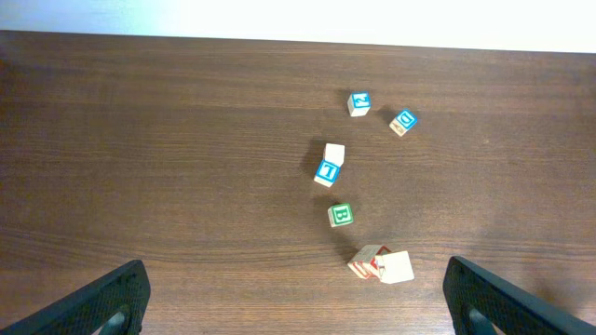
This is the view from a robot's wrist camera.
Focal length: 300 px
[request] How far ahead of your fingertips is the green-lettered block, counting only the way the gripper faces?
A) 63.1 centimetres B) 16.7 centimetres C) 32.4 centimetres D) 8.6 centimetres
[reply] C)
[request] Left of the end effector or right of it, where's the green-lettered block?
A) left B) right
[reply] B)
